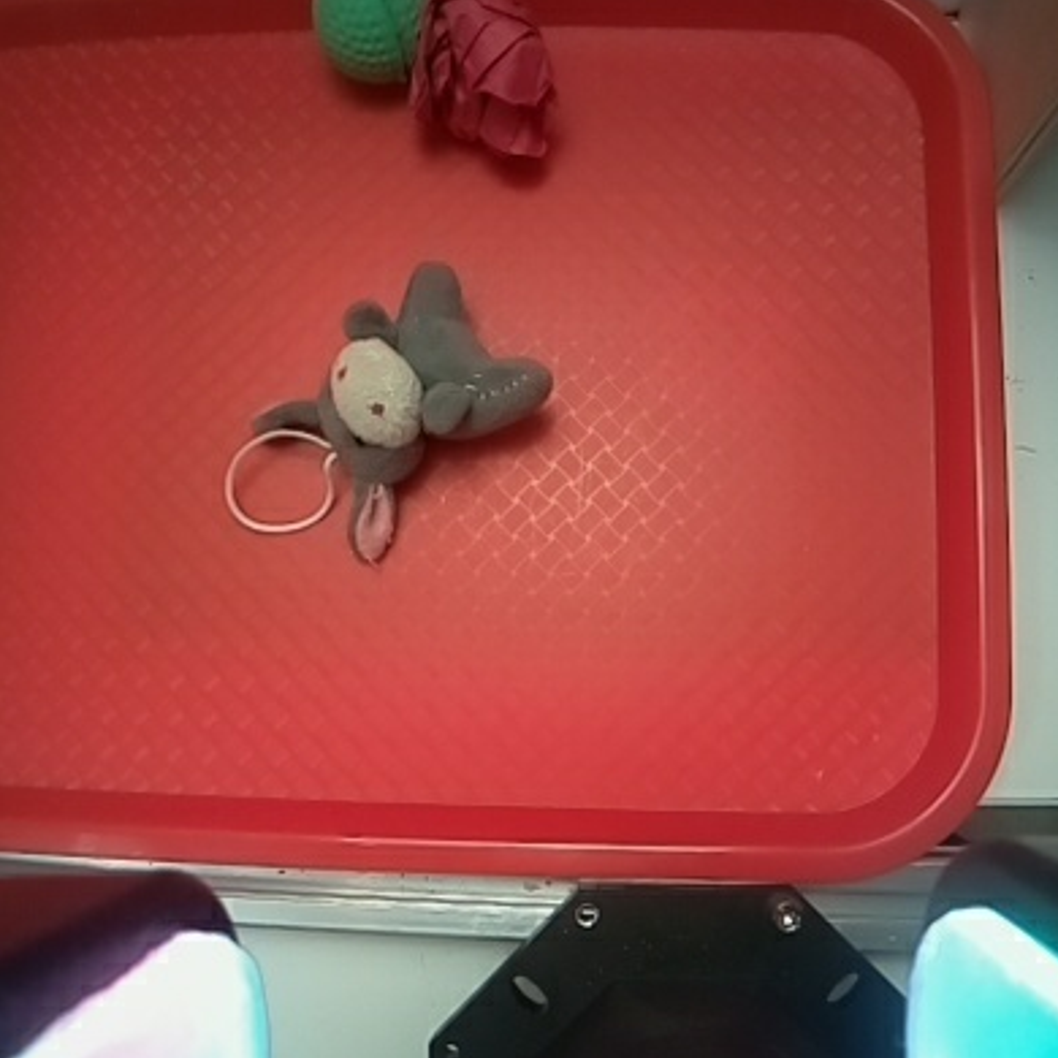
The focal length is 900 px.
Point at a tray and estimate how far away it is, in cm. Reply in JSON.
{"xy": [823, 486], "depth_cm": 28.9}
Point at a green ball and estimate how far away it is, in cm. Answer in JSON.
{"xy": [370, 12], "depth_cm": 28.2}
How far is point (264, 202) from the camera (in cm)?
30.0
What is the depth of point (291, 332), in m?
0.296
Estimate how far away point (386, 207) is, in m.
0.299
